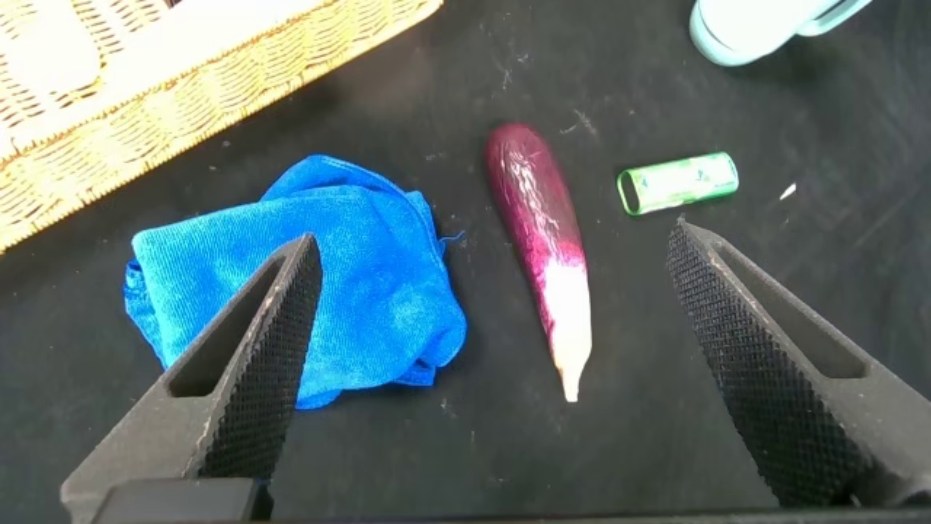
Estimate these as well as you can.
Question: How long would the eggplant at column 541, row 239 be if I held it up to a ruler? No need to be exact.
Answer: It measures roughly 15 centimeters.

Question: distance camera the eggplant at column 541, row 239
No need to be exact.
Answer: Close to 28 centimeters.

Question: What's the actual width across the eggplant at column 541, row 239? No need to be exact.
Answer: About 4 centimeters.

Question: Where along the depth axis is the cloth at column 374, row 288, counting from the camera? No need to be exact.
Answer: Estimated at 25 centimeters.

